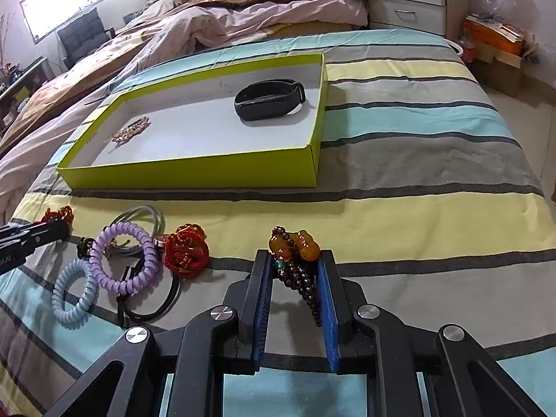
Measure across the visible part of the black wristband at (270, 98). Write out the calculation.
Real span ≈ 6.4 cm
Endpoints: (234, 104), (305, 94)
Span in the image = √((305 - 234)² + (104 - 94)²) = 72 px
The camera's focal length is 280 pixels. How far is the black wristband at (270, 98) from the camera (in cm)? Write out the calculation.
Depth = focal length · real span / span in the image = 280 · 6.4 / 72 = 24.9 cm
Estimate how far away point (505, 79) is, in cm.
97.1
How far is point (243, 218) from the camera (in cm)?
17.7
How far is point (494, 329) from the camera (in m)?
0.097
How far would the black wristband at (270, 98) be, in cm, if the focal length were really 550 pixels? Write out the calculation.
Depth = focal length · real span / span in the image = 550 · 6.4 / 72 = 48.9 cm
